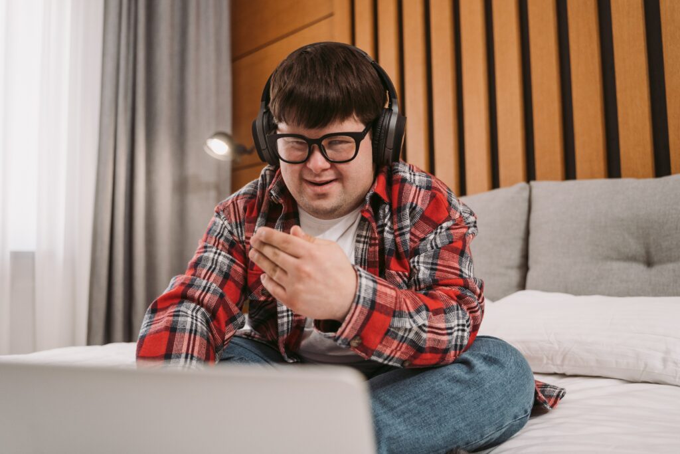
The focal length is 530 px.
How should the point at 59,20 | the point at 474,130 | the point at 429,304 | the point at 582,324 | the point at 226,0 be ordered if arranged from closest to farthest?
the point at 429,304
the point at 582,324
the point at 474,130
the point at 59,20
the point at 226,0

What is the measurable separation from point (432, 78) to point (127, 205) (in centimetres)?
159

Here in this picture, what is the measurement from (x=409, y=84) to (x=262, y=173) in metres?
1.28

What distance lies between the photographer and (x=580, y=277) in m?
1.37

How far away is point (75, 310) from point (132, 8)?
1.52 metres

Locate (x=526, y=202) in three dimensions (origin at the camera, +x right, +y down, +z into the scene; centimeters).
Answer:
(56, -7, 159)

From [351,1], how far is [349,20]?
10 cm

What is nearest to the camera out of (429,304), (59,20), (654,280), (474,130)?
(429,304)

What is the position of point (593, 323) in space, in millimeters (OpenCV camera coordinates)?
(504, 191, 1048)

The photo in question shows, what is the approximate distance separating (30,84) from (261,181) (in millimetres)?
1841

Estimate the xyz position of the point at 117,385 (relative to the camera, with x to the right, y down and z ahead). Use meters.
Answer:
(-0.11, 0.08, 0.27)

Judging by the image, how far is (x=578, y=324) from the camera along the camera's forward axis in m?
1.06

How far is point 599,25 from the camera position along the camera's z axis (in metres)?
1.63

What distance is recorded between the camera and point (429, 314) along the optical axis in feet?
2.43

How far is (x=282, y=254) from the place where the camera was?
0.58 meters

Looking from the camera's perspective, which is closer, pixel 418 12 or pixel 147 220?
pixel 418 12

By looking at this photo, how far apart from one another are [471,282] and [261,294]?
1.20 feet

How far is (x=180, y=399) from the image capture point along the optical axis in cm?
26

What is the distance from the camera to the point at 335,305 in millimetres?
641

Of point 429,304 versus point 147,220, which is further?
point 147,220

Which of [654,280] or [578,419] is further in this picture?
[654,280]

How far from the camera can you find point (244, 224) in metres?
0.98

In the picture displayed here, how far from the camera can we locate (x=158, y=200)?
105 inches
